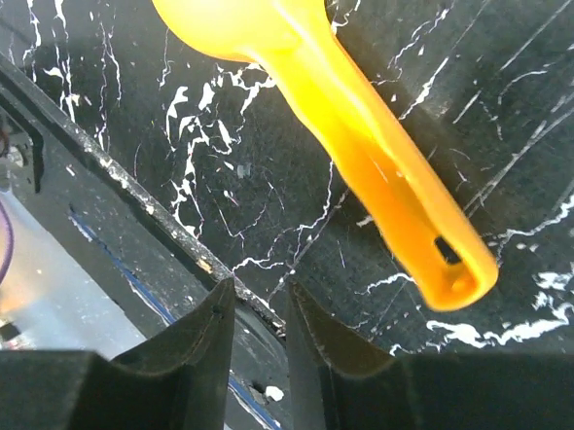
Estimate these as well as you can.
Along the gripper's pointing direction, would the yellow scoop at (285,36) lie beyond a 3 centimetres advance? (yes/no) yes
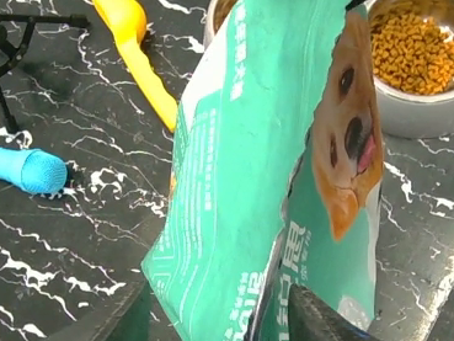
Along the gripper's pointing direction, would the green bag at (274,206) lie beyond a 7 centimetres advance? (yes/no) no
